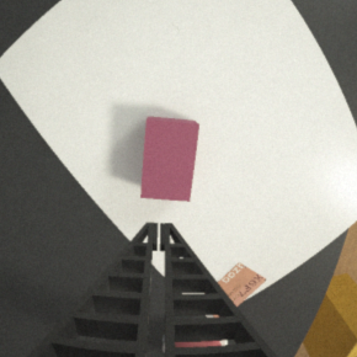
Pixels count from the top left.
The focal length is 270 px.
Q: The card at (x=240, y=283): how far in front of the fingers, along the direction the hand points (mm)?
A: 120
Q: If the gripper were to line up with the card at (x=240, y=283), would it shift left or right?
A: right
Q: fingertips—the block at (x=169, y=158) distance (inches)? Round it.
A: 4
